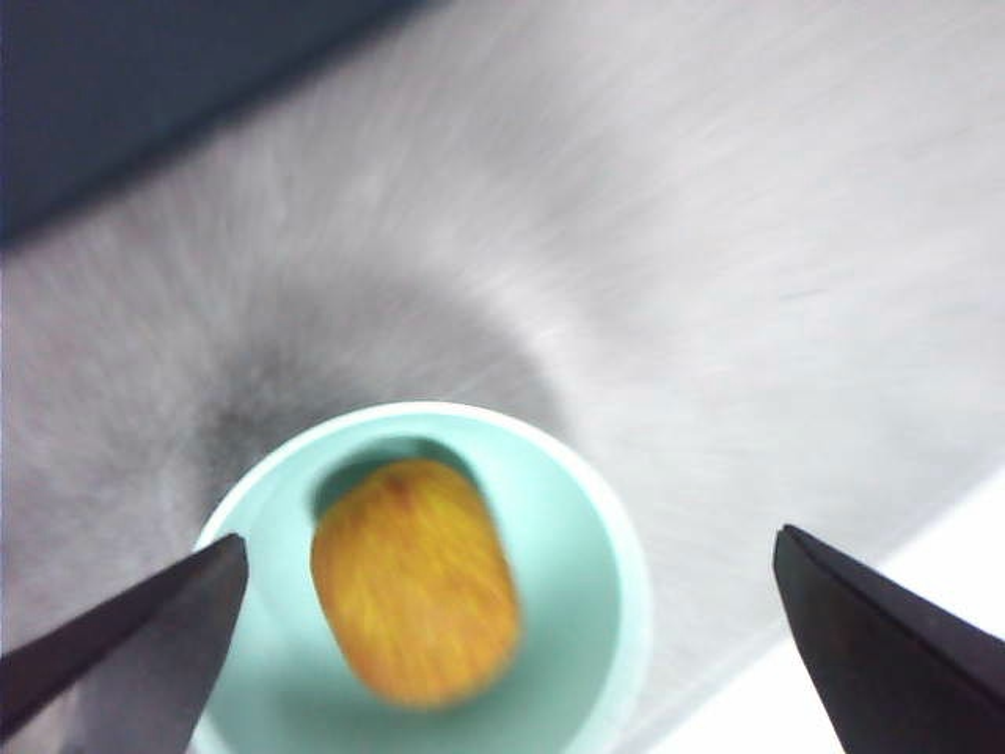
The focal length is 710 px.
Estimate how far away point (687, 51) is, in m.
0.26
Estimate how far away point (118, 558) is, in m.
0.23
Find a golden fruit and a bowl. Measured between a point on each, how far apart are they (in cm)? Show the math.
Golden fruit: pixel (416, 583), depth ≈ 20.5 cm
Bowl: pixel (621, 550), depth ≈ 21.3 cm
Gap in the image plane ≈ 6.0 cm
Depth gap = 21.3 − 20.5 = 0.8 cm
Distance = √(gap in the image plane² + depth gap²) = √(6.0² + 0.8²) = 6.1 cm
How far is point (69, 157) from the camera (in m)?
0.22
